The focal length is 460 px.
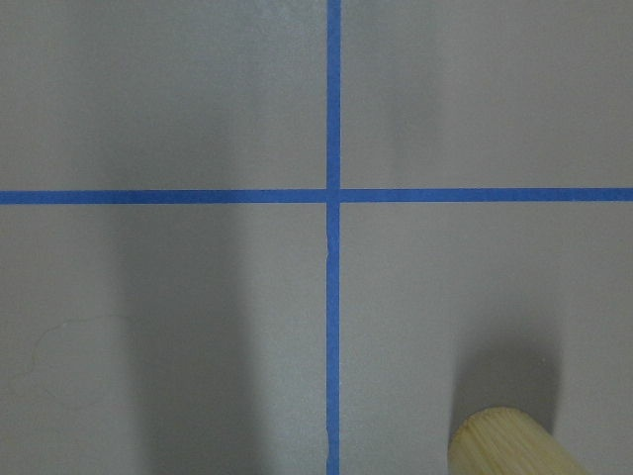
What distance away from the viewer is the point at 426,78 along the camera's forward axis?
1.100 feet

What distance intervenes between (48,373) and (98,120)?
19.5cm

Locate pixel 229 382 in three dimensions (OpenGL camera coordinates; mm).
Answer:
(-67, -112, -351)

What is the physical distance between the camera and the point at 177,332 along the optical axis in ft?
1.139

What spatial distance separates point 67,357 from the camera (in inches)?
13.67

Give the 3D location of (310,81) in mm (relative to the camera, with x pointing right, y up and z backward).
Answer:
(-6, 113, -334)

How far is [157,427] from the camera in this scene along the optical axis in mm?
352

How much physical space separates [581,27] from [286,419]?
36.7 centimetres

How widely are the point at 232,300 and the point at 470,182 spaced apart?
0.199m

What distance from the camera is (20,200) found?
0.337 m

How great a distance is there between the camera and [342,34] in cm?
33.2

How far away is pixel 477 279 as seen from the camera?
348mm

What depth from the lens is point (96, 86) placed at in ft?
1.090

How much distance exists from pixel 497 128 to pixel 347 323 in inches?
7.24

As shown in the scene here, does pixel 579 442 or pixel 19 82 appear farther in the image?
pixel 579 442

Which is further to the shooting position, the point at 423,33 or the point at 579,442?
the point at 579,442

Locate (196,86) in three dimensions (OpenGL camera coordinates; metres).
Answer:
(-0.088, 0.109, -0.333)

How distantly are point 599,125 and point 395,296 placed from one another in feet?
0.652

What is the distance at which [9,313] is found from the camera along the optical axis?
0.344 m

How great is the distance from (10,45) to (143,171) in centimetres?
13.1
